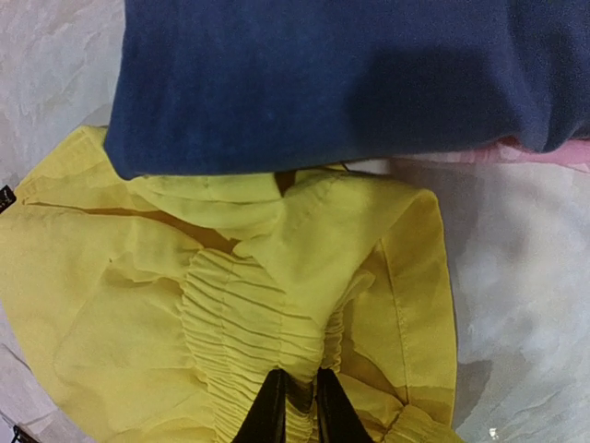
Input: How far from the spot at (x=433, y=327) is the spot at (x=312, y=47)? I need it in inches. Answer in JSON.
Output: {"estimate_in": 4.2}
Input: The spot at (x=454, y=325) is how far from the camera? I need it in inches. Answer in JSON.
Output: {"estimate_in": 4.4}
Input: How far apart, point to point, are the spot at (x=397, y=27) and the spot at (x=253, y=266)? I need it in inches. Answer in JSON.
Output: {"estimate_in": 3.0}
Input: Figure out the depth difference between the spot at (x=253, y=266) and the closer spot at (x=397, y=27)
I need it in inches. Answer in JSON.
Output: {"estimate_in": 1.3}
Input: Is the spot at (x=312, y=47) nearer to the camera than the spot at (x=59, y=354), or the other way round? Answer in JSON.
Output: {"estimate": "spot at (x=312, y=47)"}
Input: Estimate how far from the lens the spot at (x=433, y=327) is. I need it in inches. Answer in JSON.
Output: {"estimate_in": 4.4}
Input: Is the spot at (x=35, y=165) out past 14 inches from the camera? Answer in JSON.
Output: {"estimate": false}
